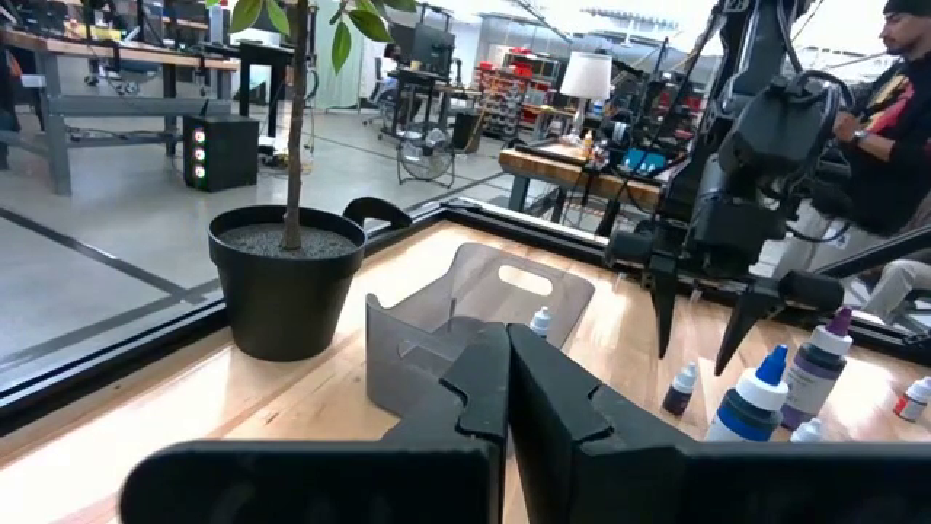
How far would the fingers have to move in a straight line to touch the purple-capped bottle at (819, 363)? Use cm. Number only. 42.5
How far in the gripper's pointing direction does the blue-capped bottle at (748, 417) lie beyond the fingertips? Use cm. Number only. 15.7
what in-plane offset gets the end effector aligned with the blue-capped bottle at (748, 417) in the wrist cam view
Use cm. right: 17.1 / down: 14.0
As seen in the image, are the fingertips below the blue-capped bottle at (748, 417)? no
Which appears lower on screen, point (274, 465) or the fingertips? point (274, 465)
